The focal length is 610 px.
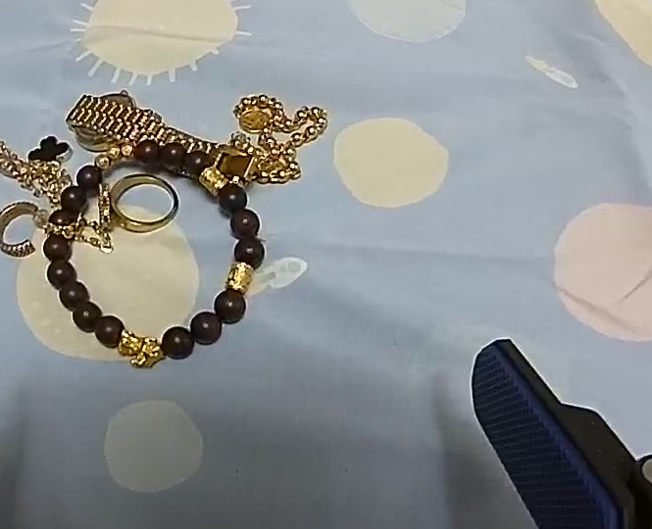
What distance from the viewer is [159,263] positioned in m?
0.16

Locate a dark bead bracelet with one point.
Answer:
(157, 266)

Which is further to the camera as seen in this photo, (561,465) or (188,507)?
(188,507)

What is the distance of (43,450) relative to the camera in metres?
0.14

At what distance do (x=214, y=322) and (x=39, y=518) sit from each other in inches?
2.65

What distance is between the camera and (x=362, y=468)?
138mm

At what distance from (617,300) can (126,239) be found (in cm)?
14.0

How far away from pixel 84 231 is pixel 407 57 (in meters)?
0.12

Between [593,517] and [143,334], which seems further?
[143,334]

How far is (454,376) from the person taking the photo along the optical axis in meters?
0.15

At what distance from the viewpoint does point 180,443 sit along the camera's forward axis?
139 millimetres

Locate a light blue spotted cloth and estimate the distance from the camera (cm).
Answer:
(613, 86), 19.3 cm

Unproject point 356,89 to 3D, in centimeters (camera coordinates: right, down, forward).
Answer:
(1.1, -5.7, 19.3)

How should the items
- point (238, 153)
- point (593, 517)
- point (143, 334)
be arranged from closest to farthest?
point (593, 517) < point (143, 334) < point (238, 153)

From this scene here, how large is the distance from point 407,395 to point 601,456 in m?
0.07

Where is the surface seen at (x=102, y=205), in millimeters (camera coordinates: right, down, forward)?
(-65, -17, 168)

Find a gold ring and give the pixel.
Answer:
[147,202]

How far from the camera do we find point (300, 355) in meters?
0.15

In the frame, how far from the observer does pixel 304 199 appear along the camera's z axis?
17.2cm

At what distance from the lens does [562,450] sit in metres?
0.09
